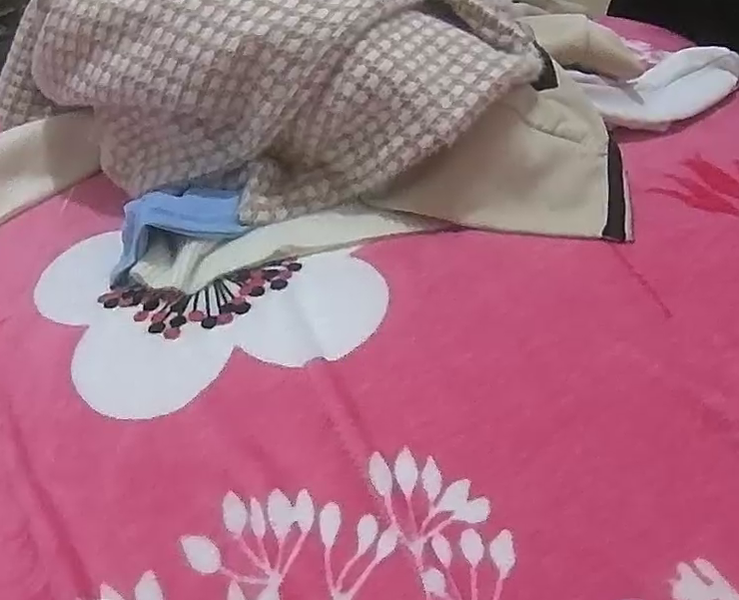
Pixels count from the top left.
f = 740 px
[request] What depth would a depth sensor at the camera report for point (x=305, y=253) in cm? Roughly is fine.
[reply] 47
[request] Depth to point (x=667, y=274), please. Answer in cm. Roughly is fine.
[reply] 45
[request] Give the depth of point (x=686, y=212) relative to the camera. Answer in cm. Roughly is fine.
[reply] 51
